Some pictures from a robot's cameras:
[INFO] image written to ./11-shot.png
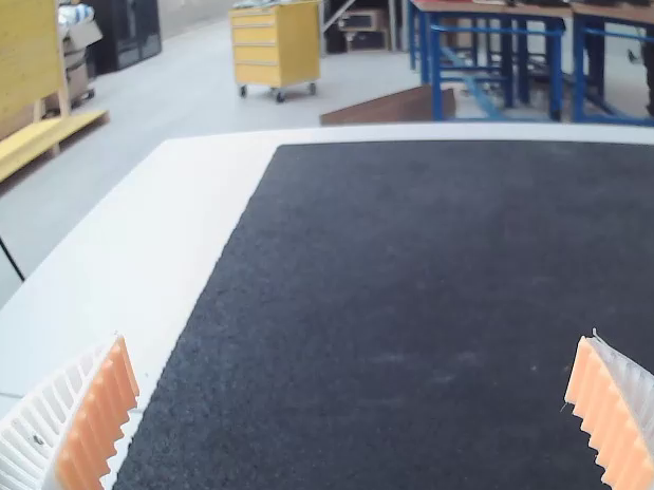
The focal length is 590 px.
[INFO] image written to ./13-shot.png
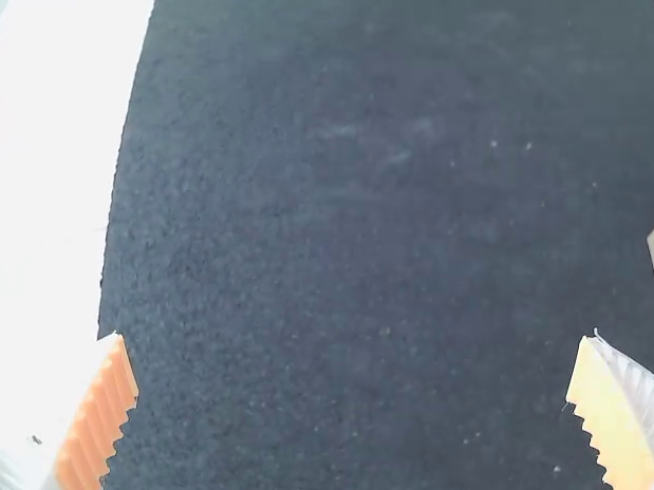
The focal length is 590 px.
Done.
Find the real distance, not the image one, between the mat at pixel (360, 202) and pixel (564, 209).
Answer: 0.14 metres
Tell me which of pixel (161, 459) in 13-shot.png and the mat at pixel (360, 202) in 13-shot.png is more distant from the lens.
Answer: the mat at pixel (360, 202) in 13-shot.png
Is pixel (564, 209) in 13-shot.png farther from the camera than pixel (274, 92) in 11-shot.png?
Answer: no
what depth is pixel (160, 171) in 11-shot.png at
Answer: 0.95 metres
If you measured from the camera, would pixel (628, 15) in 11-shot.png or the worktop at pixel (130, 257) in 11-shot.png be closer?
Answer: the worktop at pixel (130, 257) in 11-shot.png
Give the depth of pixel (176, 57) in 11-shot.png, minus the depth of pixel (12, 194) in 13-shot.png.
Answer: 7.47 metres
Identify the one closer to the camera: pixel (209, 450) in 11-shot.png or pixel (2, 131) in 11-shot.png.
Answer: pixel (209, 450) in 11-shot.png
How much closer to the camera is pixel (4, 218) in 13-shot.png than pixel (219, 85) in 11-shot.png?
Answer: 5.29 metres
